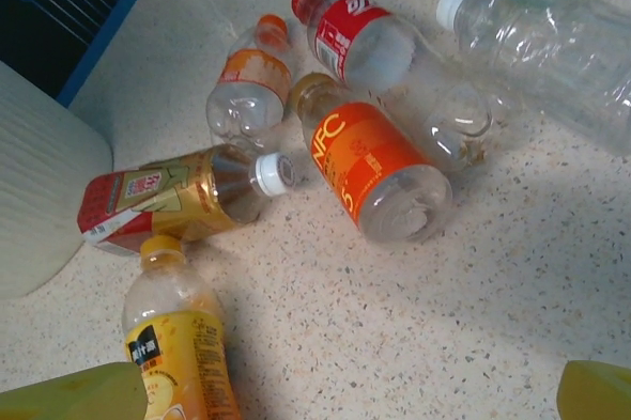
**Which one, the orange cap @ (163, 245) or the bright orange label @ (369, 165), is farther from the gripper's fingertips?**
orange cap

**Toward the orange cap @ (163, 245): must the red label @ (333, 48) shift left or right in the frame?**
left

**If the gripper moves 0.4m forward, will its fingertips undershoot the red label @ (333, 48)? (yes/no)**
No.

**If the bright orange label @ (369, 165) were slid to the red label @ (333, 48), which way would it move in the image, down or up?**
up

